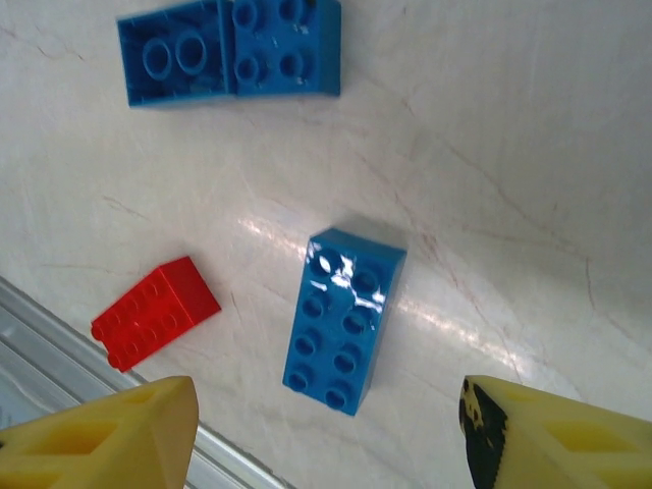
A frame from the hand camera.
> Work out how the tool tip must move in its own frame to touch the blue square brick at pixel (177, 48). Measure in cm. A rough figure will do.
Left by 5 cm, up by 7 cm, forward by 9 cm.
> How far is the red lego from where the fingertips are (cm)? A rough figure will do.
11 cm.
